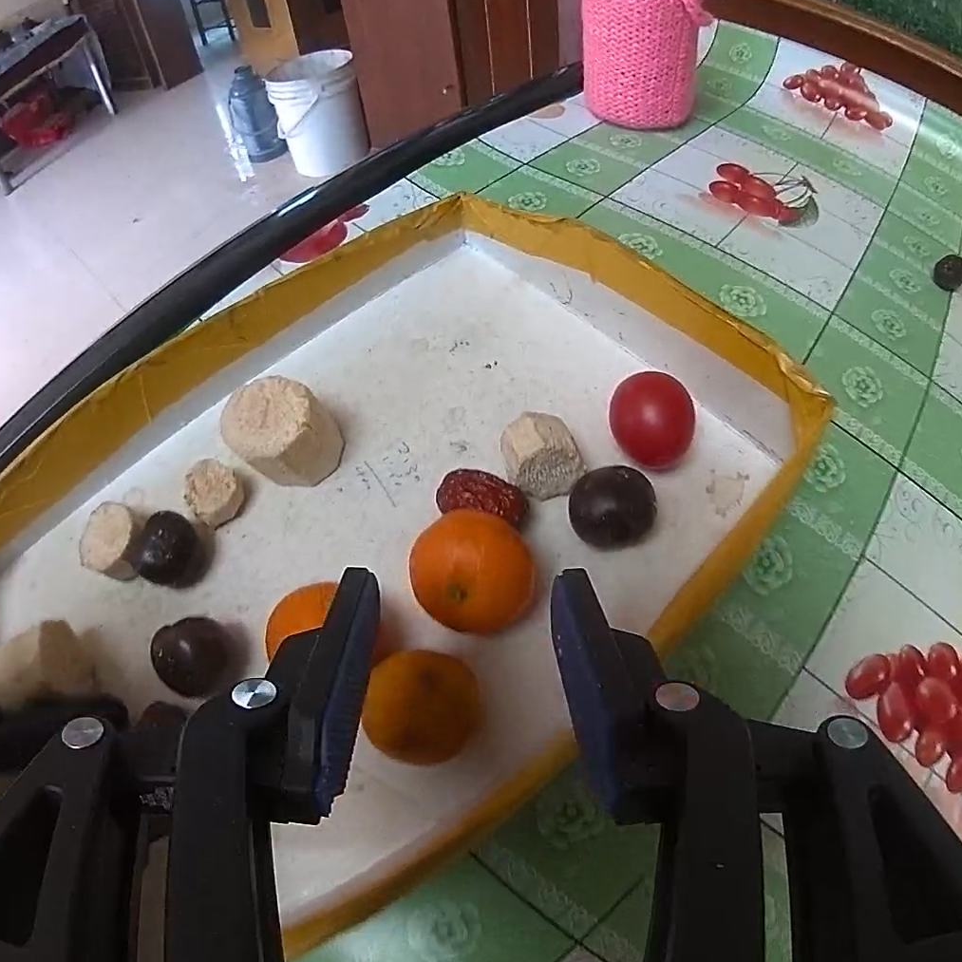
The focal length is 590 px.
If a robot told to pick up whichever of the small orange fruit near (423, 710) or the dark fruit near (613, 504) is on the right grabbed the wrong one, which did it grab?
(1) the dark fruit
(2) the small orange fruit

2

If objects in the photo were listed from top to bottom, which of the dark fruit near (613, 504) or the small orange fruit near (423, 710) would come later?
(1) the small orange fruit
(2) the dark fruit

1

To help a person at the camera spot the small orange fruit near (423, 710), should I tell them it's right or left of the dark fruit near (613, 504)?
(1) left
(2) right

1

